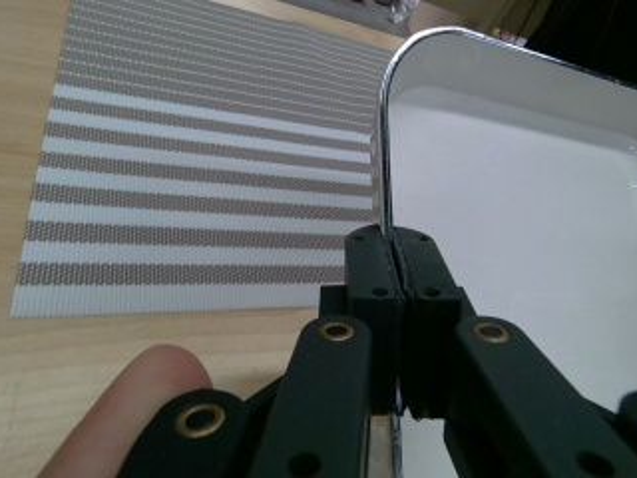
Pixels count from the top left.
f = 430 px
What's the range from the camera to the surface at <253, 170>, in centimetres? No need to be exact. Estimated at 28 centimetres.
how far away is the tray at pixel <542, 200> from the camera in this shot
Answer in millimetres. It's roughly 168 millimetres from the lens.
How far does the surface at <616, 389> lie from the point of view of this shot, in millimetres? It's 145 millimetres away.
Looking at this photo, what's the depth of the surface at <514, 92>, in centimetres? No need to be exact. It's about 17 centimetres away.
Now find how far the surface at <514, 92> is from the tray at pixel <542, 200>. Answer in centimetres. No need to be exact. About 4 centimetres.
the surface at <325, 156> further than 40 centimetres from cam Nope
